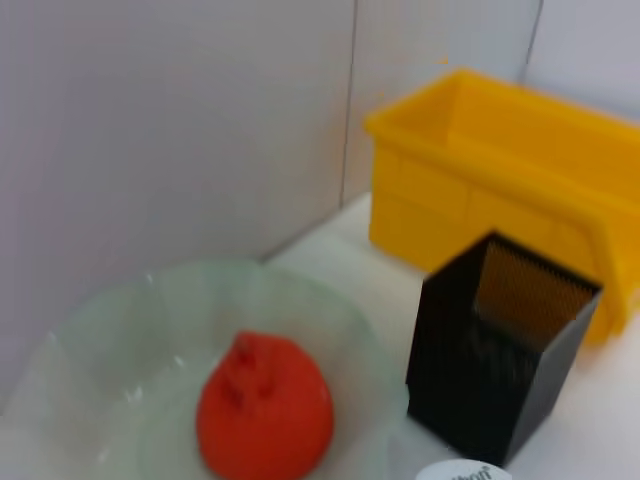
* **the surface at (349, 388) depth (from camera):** 36.4 centimetres
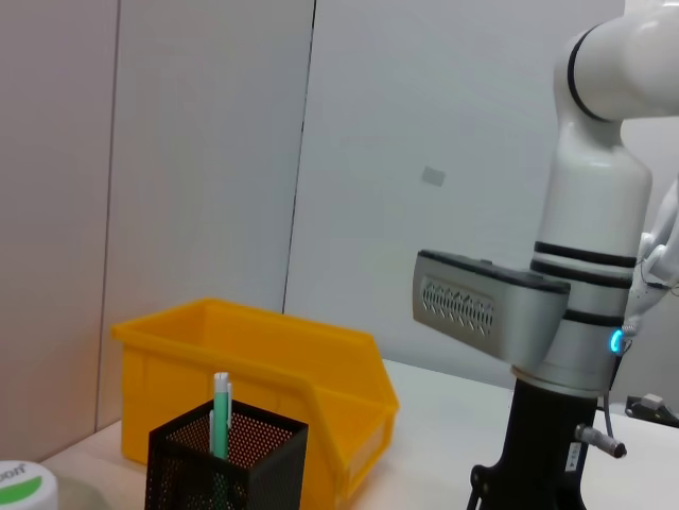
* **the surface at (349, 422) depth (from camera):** 60.3 centimetres
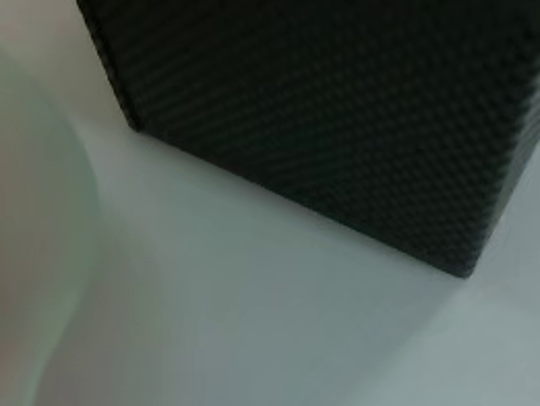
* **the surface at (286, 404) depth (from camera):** 22.8 centimetres
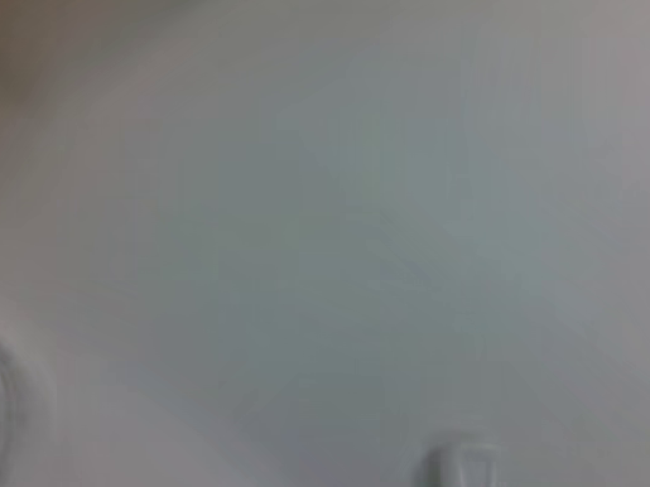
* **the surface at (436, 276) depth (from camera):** 20.6 centimetres
